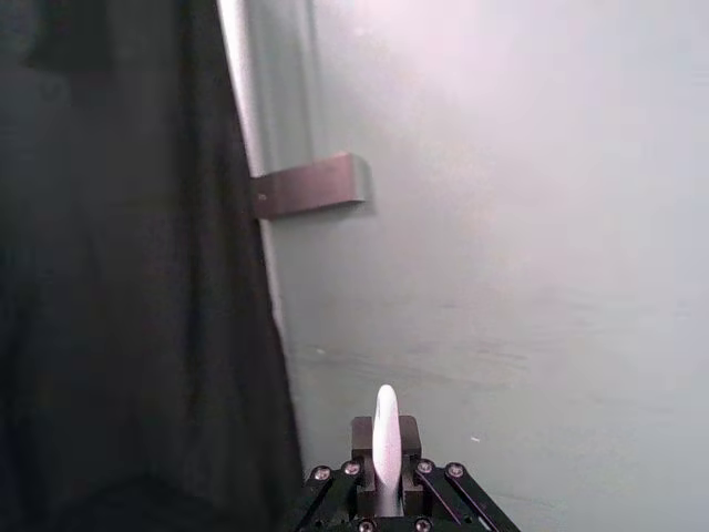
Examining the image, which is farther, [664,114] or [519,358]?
[519,358]

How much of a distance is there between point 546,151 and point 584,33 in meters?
0.158

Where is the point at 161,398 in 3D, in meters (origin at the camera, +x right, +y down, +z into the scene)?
(-0.383, 0.263, 0.863)

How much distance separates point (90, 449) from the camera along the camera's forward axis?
2.594ft

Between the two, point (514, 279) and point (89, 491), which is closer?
point (514, 279)

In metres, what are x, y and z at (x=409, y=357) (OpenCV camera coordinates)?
(0.102, 0.167, 0.802)

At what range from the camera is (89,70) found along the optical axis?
29.97 inches

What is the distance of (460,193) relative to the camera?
710 mm

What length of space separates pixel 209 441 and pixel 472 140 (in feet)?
2.580

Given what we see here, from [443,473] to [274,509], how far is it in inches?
38.36

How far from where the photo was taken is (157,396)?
85.9 centimetres

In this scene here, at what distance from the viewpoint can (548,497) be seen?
69.4 cm

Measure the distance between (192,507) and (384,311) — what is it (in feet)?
1.506

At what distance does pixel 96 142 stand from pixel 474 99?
0.655 meters

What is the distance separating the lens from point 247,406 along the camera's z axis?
94.7 centimetres

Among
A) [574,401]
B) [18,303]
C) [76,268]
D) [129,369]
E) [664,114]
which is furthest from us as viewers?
[129,369]

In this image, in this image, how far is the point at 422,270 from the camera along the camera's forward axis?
765 millimetres

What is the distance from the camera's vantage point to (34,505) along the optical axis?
738mm

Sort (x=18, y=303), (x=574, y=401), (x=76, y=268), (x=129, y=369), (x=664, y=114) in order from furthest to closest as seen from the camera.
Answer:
(x=129, y=369), (x=76, y=268), (x=18, y=303), (x=574, y=401), (x=664, y=114)

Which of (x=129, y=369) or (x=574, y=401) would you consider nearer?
(x=574, y=401)

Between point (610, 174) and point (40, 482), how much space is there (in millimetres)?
1029

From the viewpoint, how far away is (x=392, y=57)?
739mm

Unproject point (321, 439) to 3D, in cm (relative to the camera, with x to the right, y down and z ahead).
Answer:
(-7.0, 37.9, 95.2)
